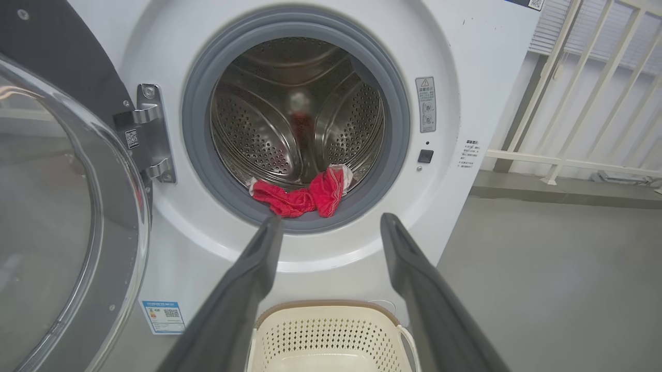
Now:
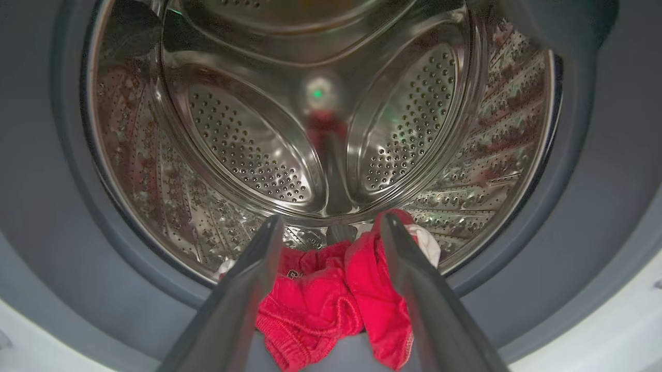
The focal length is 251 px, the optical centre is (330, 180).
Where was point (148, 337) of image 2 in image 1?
[233, 188]
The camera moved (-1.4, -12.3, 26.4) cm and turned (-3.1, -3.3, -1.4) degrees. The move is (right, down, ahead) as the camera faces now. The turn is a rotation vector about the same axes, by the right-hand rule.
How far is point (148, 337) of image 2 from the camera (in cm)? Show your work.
Match in image 1: (233, 188)
Lens distortion: too large to triangulate
Depth ≈ 16.7 cm
